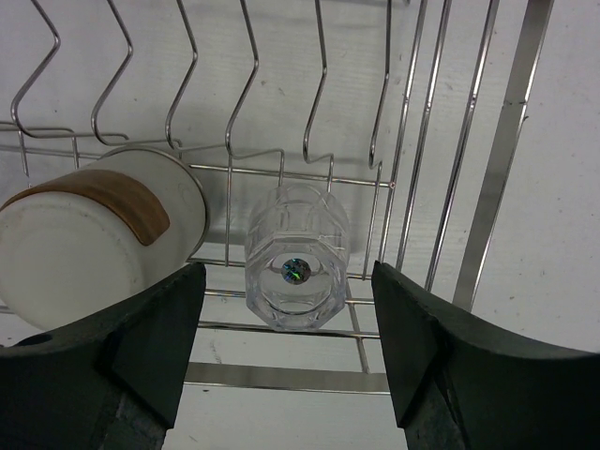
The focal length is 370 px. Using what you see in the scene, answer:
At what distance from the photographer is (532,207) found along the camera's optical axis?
25.9cm

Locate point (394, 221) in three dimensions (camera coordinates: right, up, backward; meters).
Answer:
(0.062, 0.004, -0.259)

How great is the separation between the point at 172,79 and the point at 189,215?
9.5cm

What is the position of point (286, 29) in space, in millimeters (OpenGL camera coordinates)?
(-12, 121, -221)

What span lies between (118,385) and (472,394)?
7.6 centimetres

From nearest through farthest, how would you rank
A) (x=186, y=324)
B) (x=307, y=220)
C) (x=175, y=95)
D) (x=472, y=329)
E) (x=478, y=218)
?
(x=472, y=329) → (x=186, y=324) → (x=478, y=218) → (x=307, y=220) → (x=175, y=95)

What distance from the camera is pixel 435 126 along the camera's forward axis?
240mm

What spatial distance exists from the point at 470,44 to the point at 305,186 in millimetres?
136

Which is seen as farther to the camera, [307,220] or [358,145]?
[358,145]

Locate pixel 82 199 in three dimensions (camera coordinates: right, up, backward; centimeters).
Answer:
(-8.4, 1.1, -13.6)

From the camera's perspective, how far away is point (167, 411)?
0.354 ft

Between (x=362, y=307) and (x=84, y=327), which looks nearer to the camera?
(x=84, y=327)

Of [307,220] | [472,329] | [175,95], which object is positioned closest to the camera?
[472,329]

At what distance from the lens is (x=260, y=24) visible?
0.219 m

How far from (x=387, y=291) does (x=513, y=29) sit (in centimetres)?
20.1

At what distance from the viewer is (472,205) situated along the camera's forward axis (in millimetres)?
257

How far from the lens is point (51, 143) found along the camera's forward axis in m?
0.235

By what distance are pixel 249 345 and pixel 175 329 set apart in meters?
0.177

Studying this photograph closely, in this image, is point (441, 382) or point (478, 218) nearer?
point (441, 382)

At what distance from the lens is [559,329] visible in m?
0.290

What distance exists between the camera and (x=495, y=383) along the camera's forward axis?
0.062m

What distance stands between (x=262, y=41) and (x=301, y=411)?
0.280 metres

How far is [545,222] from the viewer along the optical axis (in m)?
0.263
